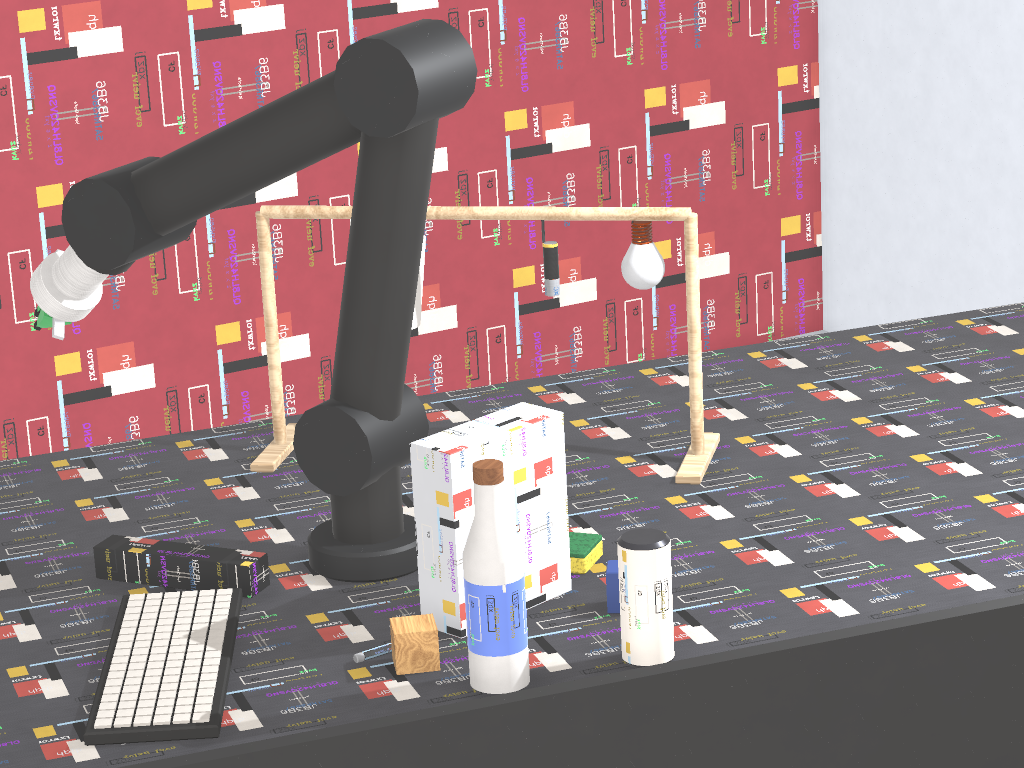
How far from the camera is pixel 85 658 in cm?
281.2

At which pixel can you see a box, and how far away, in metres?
(180, 565), 2.974 metres

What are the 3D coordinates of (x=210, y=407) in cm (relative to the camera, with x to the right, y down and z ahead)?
(-69.4, 5.4, 621.2)

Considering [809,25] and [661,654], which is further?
[809,25]

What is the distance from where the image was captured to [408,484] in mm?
3275

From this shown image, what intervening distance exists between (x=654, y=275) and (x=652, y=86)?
339.7cm

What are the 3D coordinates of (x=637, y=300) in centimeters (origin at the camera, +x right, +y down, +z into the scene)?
(31.2, -20.7, 669.5)

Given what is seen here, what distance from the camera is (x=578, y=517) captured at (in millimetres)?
3136

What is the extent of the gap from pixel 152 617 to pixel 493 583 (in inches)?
17.03

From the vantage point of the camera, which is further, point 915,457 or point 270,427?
point 270,427

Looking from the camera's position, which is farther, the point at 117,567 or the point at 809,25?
the point at 809,25

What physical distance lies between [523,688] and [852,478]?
69.0cm

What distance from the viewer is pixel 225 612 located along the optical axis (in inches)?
112.90

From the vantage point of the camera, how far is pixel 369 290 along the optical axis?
2.880 metres

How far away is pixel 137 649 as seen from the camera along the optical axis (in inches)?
109.59

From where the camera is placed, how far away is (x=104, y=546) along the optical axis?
3015 millimetres

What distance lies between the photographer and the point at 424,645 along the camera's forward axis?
272.4cm

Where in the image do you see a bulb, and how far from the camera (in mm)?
[642, 258], 3220 mm

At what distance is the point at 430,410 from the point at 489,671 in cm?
91.9
